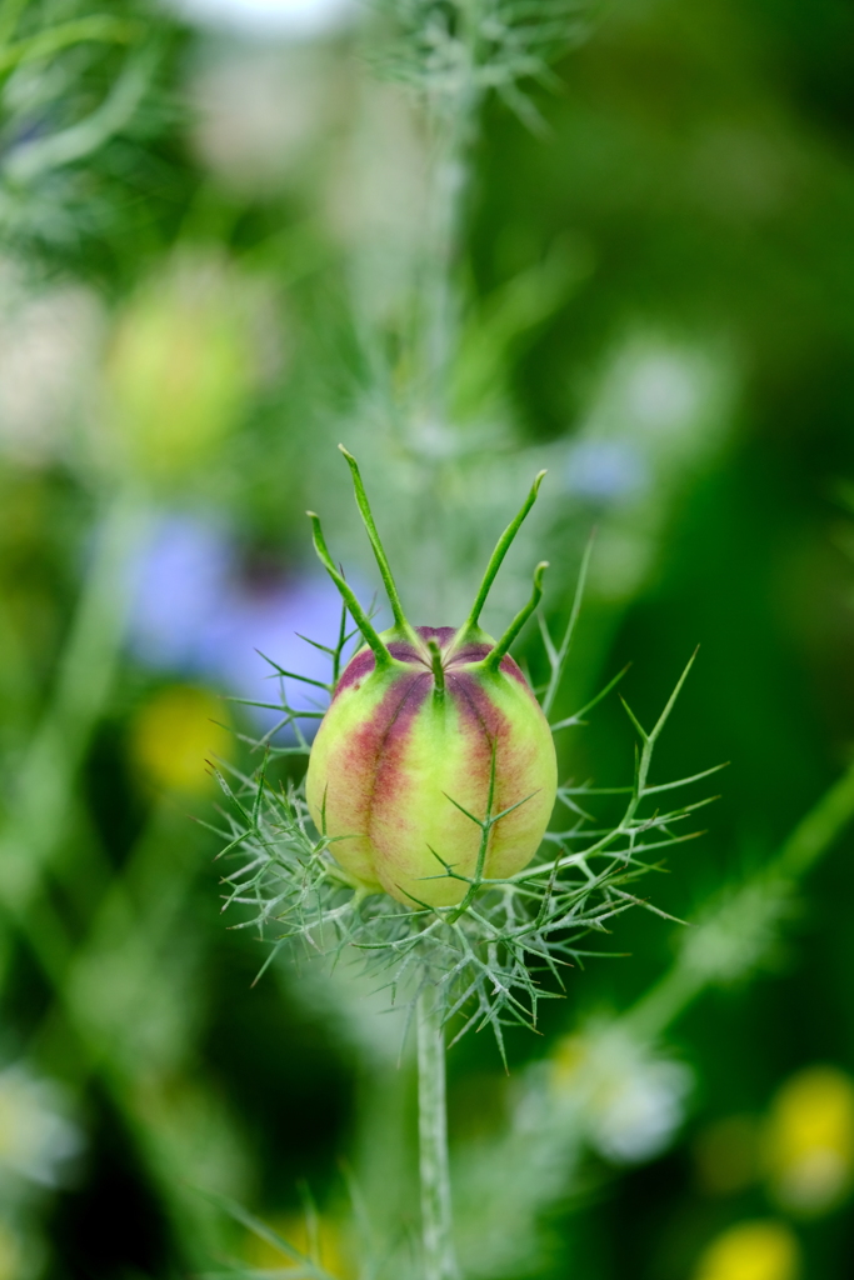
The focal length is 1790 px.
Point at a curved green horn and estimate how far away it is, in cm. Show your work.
Pixel: (375, 543)
Opposite edges: (341, 444), (405, 631)
Size in the image = sqrt((405 - 341)^2 + (631 - 444)^2) = 198 px
Actual size ≈ 1.9 cm
Depth = focal length * actual size / size in the image = 1790 * 1.9 / 198 = 17.2 cm
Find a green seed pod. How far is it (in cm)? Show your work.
Pixel: (433, 746)
Opposite edges: (344, 450), (433, 904)
Size in the image = sqrt((433 - 344)^2 + (904 - 450)^2) = 463 px
Actual size ≈ 4.7 cm
Depth = focal length * actual size / size in the image = 1790 * 4.7 / 463 = 18.2 cm
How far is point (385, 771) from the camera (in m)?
0.181
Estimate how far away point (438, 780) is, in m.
0.179
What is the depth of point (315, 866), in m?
0.194
